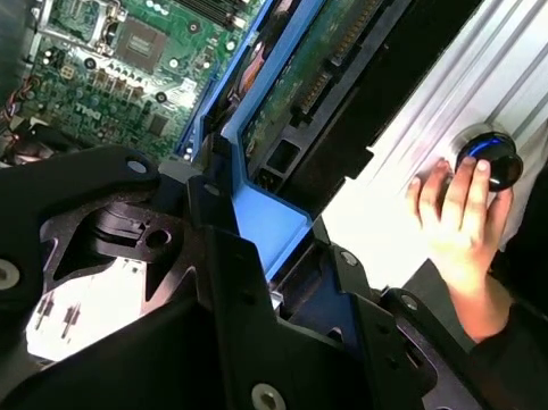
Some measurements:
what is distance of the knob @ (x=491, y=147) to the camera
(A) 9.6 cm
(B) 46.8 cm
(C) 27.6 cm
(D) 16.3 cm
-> B
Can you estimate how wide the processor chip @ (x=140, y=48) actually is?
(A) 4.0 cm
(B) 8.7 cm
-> A
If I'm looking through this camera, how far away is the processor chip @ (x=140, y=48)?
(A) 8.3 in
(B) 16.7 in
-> B
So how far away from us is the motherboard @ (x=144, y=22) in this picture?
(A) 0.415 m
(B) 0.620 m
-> A
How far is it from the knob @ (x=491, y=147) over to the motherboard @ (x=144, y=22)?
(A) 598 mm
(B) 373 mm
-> B
